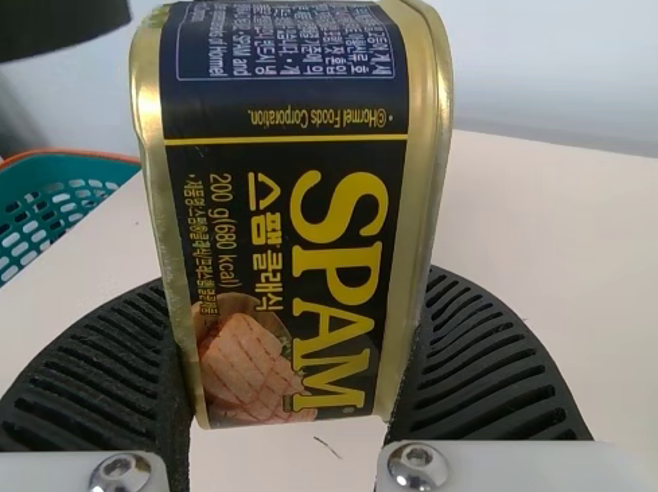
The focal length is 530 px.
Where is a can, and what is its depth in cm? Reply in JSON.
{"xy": [289, 210], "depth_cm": 8.3}
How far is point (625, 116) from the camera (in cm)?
43.5
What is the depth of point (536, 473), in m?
0.062
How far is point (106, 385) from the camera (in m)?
0.083
